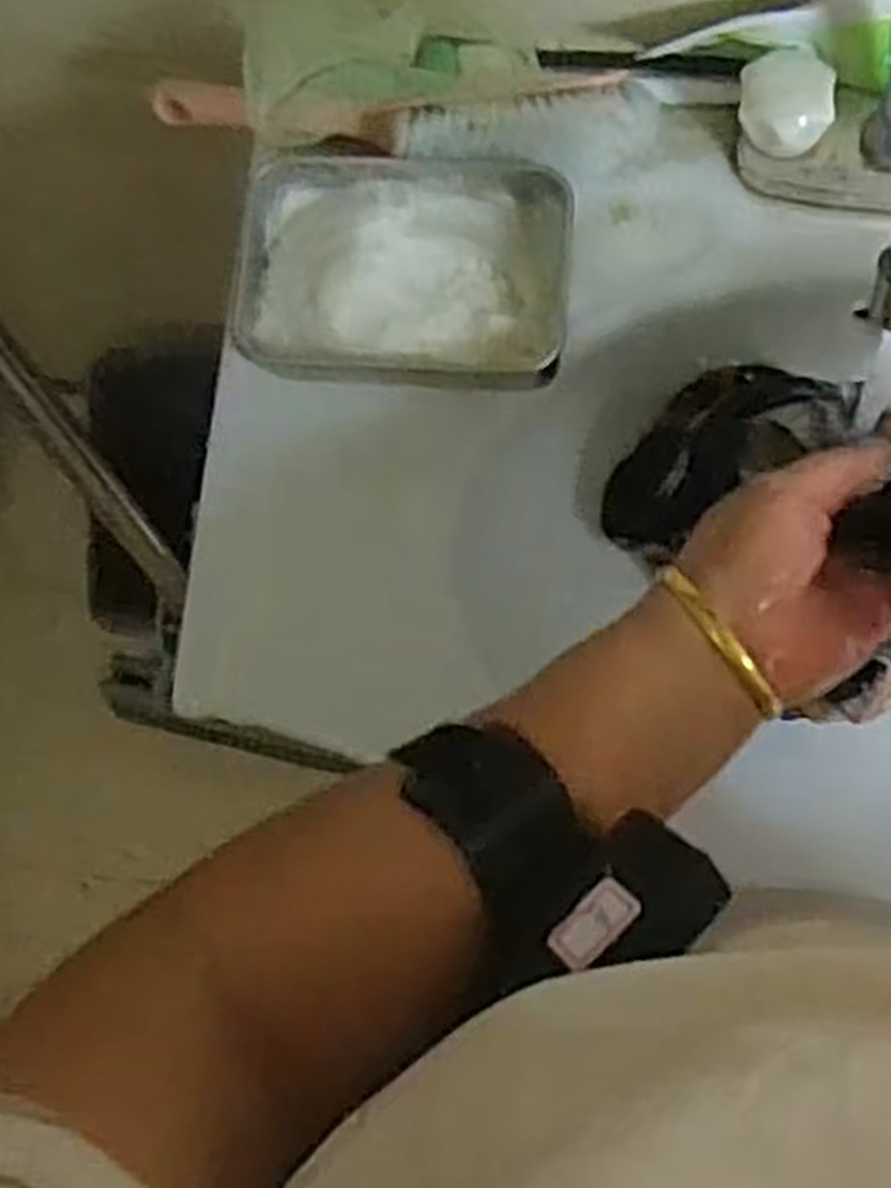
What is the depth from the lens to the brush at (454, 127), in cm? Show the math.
Edge pixels: (160, 121), (661, 118)
Actual span across the line of sight ≈ 22.8 cm
Apparent span = √((661 − 160)² + (121 − 118)²) = 501 px
Focal length ≈ 1190 px
Depth = focal length × actual span ÷ apparent span = 1190 × 22.8 ÷ 501 = 54.2 cm
